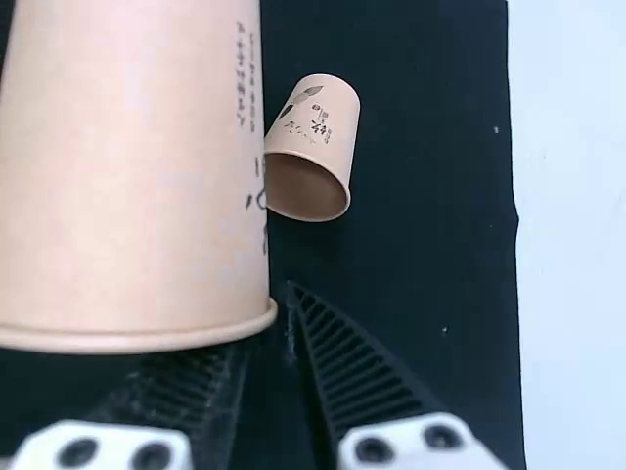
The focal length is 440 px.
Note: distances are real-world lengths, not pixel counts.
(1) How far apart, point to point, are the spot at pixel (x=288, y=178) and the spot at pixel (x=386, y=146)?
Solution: I get 4.5 inches.
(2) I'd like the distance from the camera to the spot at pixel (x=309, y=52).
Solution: It's about 13.7 inches away.
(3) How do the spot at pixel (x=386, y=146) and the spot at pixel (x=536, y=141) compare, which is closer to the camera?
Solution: The spot at pixel (x=386, y=146), I think.
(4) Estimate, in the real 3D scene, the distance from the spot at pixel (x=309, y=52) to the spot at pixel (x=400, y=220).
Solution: Approximately 6.1 inches.
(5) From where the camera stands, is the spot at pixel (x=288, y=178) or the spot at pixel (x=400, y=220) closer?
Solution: It's the spot at pixel (x=288, y=178).
